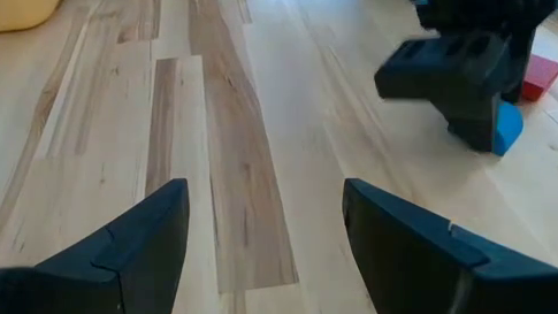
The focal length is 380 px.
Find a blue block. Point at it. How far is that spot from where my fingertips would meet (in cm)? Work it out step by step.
Where the fingertips would meet: at (271, 193), depth ~ 10.9 cm
Blue block: at (510, 123), depth ~ 24.5 cm
Ahead = object depth - fingertip depth = 24.5 - 10.9 = 13.6 cm
Right of the fingertips ~ 17.1 cm
Down from the fingertips ~ -2.2 cm
Distance = sqrt(ahead**2 + right**2 + down**2) = sqrt(13.6**2 + 17.1**2 + (-2.2)**2) = 22.0 cm
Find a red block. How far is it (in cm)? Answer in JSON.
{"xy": [543, 70], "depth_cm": 27.5}
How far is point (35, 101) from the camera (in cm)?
32.8
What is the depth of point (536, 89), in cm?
27.0
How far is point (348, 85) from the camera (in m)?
0.31
